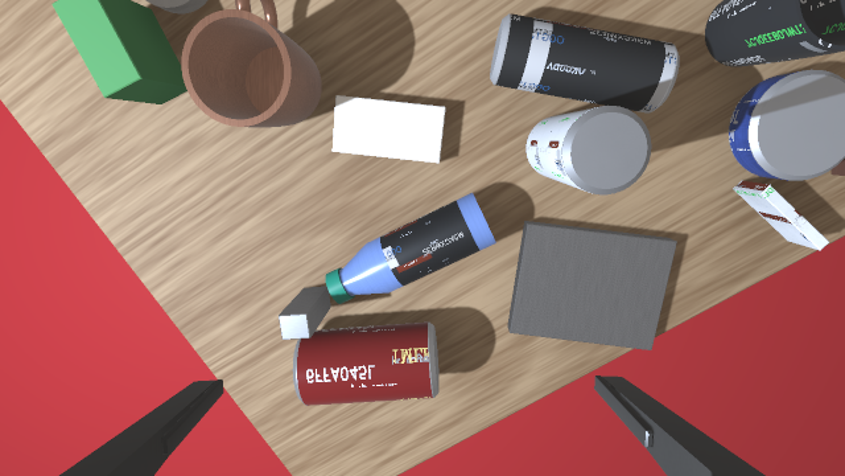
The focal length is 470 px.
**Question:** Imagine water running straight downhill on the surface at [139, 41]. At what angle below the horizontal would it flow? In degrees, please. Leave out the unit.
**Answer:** 90

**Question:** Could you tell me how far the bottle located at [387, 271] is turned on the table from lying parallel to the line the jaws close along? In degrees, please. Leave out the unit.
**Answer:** 26

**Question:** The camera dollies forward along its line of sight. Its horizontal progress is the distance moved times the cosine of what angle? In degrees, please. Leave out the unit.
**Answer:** 78

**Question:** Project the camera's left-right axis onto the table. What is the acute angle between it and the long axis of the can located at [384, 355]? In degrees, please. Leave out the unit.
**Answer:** 5

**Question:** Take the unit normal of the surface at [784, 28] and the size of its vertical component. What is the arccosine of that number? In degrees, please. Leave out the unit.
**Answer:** 88

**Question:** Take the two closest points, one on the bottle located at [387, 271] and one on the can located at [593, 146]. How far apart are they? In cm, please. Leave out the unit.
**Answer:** 5.6

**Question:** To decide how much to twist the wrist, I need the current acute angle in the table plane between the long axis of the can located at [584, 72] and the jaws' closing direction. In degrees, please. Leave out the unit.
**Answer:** 10

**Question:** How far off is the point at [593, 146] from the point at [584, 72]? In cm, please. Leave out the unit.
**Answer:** 9.9

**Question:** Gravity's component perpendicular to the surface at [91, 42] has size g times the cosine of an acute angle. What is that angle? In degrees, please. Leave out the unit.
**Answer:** 0

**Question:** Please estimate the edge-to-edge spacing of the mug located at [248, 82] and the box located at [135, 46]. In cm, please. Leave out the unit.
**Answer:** 4.2

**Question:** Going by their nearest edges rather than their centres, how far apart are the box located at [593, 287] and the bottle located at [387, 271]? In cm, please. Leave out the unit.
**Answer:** 2.6

